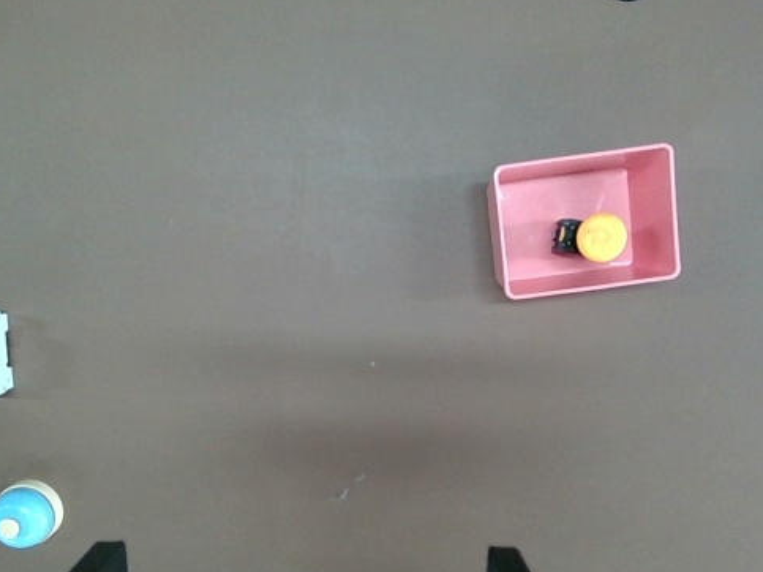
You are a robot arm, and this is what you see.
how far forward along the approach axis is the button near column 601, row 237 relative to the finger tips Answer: Something like 32.6 centimetres.
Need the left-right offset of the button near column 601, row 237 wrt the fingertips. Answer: 20.8 centimetres to the right, more or less.
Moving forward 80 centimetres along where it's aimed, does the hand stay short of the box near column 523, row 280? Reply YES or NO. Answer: NO
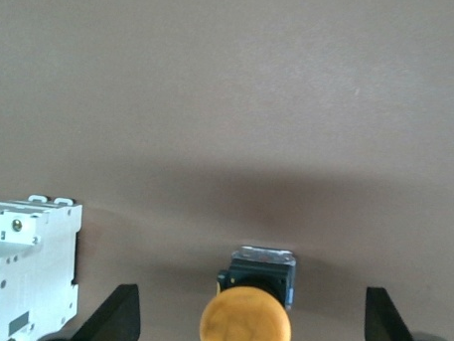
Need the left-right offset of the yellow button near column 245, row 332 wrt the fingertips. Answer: 0.4 centimetres to the left, more or less.
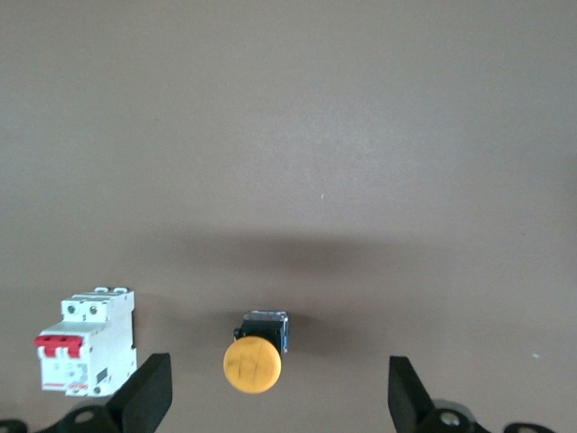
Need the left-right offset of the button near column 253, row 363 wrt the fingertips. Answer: 2.5 centimetres to the left, more or less.
